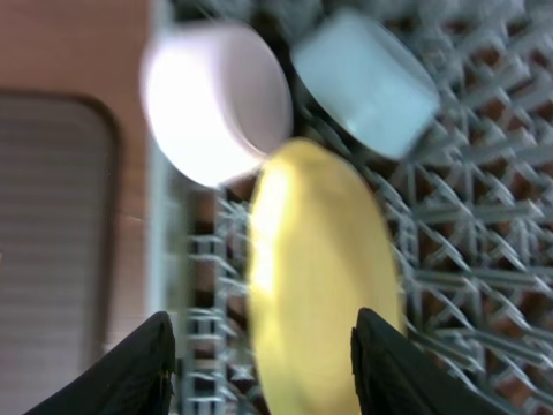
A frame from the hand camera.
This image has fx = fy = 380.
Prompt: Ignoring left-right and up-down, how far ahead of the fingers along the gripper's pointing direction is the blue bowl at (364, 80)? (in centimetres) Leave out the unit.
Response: 22.3

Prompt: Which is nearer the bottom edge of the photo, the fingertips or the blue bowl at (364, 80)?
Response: the fingertips

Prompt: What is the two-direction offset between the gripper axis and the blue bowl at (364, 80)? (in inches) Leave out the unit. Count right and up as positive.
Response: (+3.1, +1.6)

